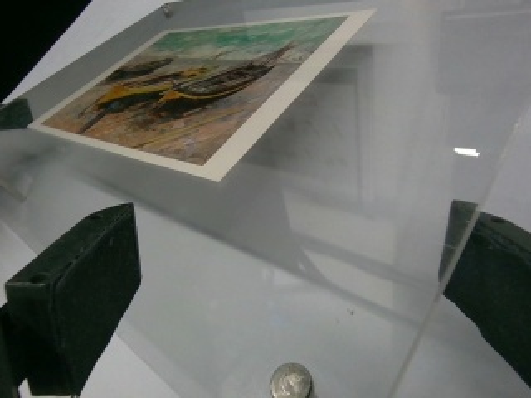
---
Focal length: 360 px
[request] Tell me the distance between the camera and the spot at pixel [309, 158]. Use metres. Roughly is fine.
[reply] Roughly 0.18m.
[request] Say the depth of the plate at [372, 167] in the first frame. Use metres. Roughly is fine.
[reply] I'd estimate 0.16m.
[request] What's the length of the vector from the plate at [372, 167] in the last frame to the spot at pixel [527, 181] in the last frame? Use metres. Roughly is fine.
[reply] 0.06m or so.
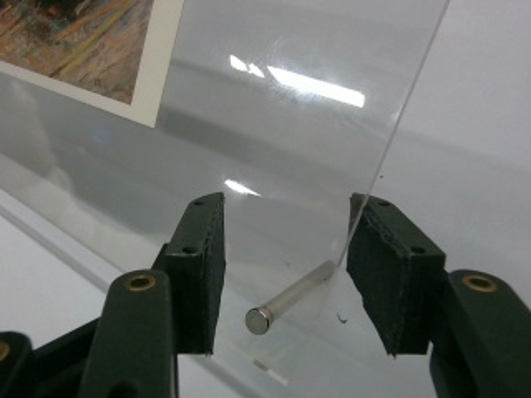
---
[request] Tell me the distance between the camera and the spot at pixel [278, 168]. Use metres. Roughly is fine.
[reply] Roughly 0.20m.
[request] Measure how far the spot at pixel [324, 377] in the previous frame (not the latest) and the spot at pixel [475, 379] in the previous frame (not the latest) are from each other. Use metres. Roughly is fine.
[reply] Close to 0.05m.
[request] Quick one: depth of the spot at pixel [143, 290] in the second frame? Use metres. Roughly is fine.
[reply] Depth: 0.07m.
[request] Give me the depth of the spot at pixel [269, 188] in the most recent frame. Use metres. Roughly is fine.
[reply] Close to 0.20m.
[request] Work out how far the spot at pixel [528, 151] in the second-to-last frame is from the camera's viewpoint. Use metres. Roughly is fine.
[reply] Close to 0.13m.
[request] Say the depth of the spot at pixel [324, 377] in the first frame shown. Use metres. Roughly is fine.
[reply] Its depth is about 0.13m.
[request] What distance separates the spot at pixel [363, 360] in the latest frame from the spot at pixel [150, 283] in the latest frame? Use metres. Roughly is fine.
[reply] Around 0.10m, point to point.
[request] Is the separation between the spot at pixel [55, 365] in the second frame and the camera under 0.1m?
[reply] Yes
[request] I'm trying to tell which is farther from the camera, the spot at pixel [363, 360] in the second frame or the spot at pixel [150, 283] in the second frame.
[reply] The spot at pixel [363, 360] in the second frame is further away.
